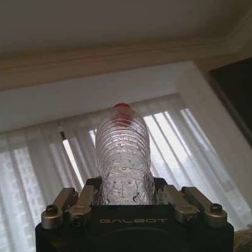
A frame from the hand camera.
Which of these is closer to the viewer: the spot at pixel (x=15, y=202) or the spot at pixel (x=83, y=132)?
Answer: The spot at pixel (x=15, y=202).
What's the distance from my viewpoint to the spot at pixel (x=200, y=85), in m?
Answer: 2.42 metres.
Please compute the straight-line distance between the spot at pixel (x=226, y=126) and the spot at pixel (x=83, y=132). Measure in m.
Answer: 1.40 metres.
Give me the range from the camera to the spot at pixel (x=59, y=41). Measure in m.
Answer: 1.76 metres.
the depth at the spot at pixel (x=3, y=26), in m?
Answer: 1.46 metres.
What's the as-the-crow-flies distance from the spot at pixel (x=15, y=202) to the spot at pixel (x=3, y=26), in m?
Answer: 1.40 metres.
